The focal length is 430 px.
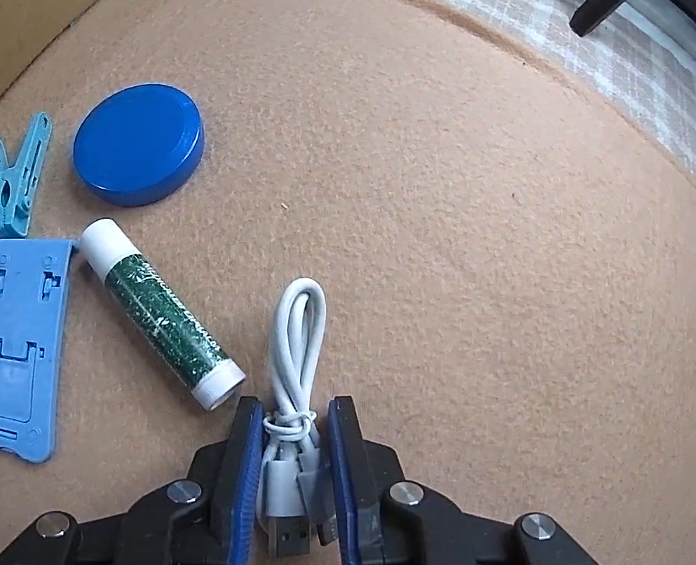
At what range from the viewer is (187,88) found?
15.7cm

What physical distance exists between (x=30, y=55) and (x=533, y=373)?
0.26 metres

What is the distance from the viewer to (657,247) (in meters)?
0.17

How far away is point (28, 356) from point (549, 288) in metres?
0.19

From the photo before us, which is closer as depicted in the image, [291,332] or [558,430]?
[291,332]

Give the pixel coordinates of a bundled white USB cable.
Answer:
(293, 373)

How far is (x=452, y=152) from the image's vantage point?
16.4 centimetres

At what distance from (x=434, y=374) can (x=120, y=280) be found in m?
0.10

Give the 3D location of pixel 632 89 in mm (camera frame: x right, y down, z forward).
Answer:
(181, -120, 208)

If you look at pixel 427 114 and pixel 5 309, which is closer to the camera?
pixel 5 309

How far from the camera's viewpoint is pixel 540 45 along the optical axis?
0.662ft

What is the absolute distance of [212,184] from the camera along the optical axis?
0.477 ft

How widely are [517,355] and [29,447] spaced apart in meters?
0.17

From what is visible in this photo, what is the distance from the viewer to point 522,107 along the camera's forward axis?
179 mm

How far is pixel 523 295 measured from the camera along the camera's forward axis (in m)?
0.15

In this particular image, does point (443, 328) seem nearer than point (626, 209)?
Yes

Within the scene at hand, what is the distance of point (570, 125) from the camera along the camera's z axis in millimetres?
181

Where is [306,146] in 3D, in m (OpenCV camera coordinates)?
(-0.015, -0.051, 0.155)
